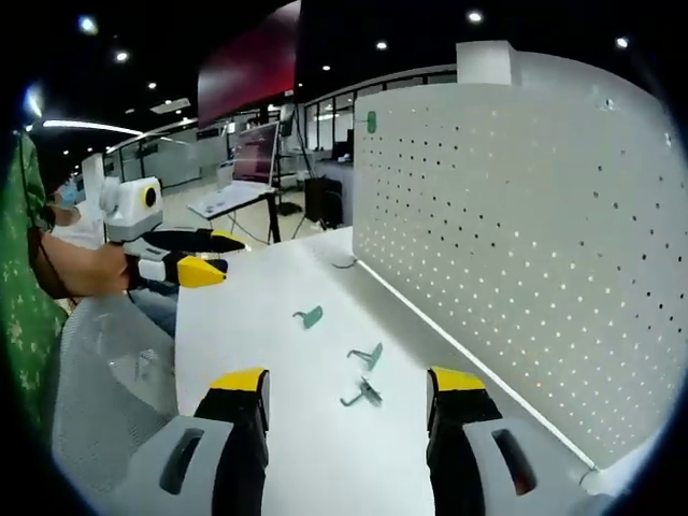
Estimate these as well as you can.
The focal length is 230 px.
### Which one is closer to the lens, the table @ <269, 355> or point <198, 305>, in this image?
table @ <269, 355>

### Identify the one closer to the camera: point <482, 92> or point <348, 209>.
point <482, 92>

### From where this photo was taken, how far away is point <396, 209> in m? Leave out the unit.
0.37

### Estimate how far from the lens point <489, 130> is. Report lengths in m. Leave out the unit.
0.18

